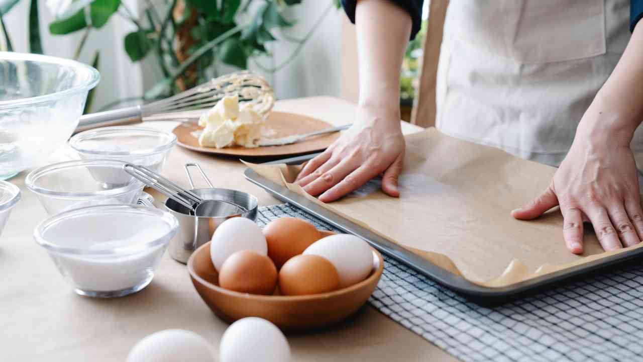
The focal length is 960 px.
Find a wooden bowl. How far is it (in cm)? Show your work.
Location: (278, 303)
Endpoints: (195, 288), (363, 303)
Size in pixels = sqrt((363 - 195)^2 + (303 - 288)^2) = 169 px
Physical size: about 12.3 cm
Distance = focal length * physical size / size in pixels = 960 * 12.3 / 169 = 69.9 cm
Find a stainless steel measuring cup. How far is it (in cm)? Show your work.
Location: (206, 224)
Endpoints: (169, 247), (240, 191)
Size in pixels = sqrt((240 - 169)^2 + (247 - 191)^2) = 90 px
Physical size: about 7.8 cm
Distance = focal length * physical size / size in pixels = 960 * 7.8 / 90 = 83.2 cm
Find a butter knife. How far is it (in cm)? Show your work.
Location: (299, 137)
Endpoints: (257, 145), (351, 125)
Size in pixels = sqrt((351 - 257)^2 + (145 - 125)^2) = 96 px
Physical size: about 12.1 cm
Distance = focal length * physical size / size in pixels = 960 * 12.1 / 96 = 121.0 cm
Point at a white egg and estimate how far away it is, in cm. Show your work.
Location: (172, 348)
Endpoints: (129, 352), (211, 347)
Size in pixels = sqrt((211 - 129)^2 + (352 - 347)^2) = 82 px
Physical size: about 5.4 cm
Distance = focal length * physical size / size in pixels = 960 * 5.4 / 82 = 63.2 cm
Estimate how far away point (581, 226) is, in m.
0.921
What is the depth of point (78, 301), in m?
0.760
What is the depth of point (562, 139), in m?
1.196
